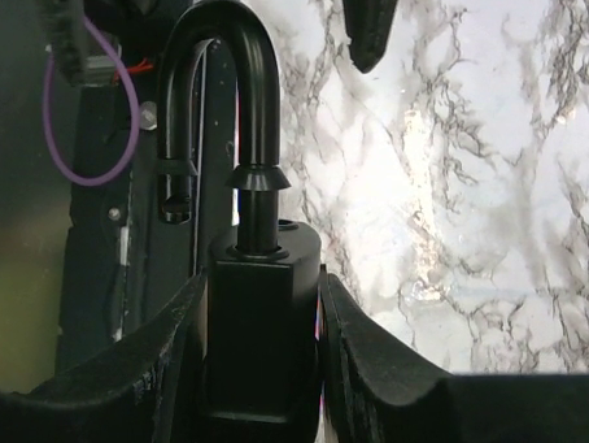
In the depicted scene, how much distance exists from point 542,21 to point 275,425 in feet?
1.61

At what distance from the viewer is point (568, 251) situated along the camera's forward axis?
0.42m

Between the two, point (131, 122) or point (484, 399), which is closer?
point (484, 399)

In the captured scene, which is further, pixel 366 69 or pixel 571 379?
pixel 366 69

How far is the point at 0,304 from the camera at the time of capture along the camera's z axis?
1.572ft

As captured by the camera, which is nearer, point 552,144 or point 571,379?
point 571,379

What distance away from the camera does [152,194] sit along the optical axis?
1.582 feet

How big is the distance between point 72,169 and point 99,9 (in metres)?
0.16

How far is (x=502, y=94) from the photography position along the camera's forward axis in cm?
45.9

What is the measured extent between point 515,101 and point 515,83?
0.02 meters

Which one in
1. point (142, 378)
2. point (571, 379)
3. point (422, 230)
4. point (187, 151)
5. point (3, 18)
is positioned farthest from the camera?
point (3, 18)

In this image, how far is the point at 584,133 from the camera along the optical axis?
44.1cm

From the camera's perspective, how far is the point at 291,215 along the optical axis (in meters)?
0.46

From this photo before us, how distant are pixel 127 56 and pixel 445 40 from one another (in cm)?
31.0

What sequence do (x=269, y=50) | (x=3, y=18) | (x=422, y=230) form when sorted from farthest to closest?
(x=3, y=18)
(x=422, y=230)
(x=269, y=50)

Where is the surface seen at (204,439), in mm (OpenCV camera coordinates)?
(-19, 45, 104)

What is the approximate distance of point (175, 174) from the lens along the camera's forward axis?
0.13m

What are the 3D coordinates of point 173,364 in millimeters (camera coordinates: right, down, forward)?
(-23, 27, 96)

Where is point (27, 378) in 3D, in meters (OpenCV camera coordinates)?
(-0.244, 0.144, 0.459)

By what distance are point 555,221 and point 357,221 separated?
0.543 ft

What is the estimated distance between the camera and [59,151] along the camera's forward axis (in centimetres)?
50.5

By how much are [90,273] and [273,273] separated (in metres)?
0.42

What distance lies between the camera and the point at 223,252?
10.4 cm
